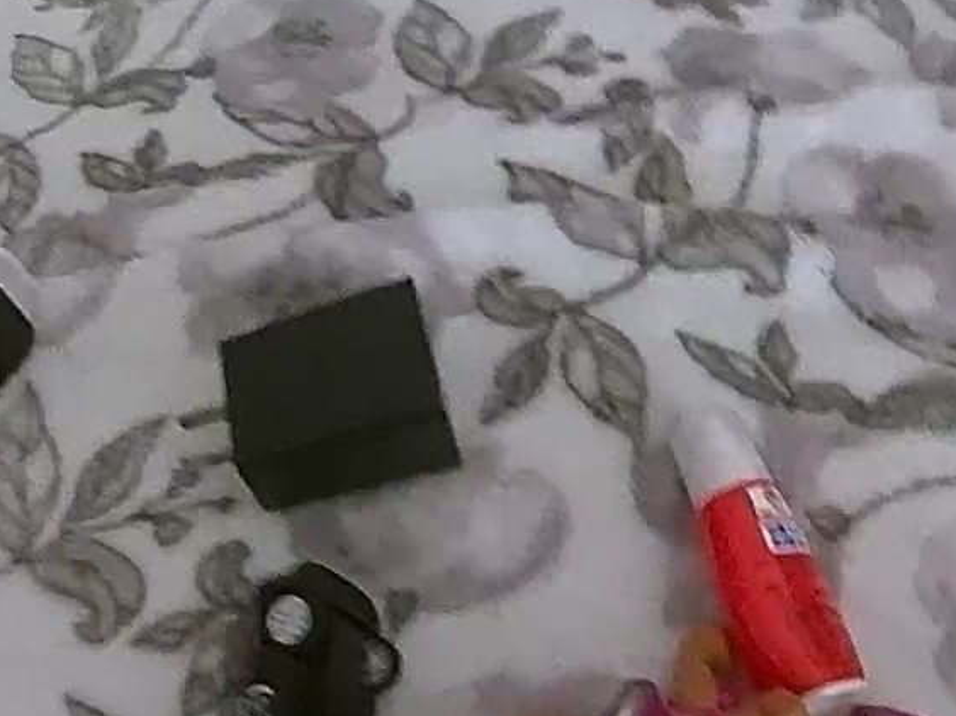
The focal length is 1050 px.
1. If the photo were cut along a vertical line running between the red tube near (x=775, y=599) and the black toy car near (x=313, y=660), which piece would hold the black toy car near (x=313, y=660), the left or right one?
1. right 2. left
2. left
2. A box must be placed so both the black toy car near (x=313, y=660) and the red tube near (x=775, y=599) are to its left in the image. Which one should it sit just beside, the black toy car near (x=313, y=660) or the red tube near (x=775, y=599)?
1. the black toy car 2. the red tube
2. the red tube
